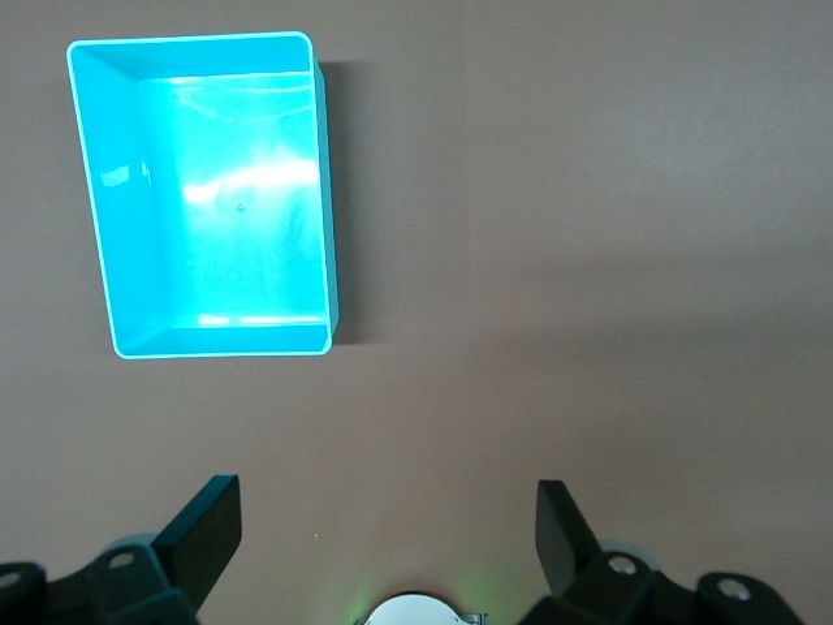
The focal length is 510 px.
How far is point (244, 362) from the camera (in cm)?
65.4
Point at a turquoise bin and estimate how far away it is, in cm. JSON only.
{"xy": [203, 129], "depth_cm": 59.6}
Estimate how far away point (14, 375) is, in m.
0.663
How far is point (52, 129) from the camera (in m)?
0.598
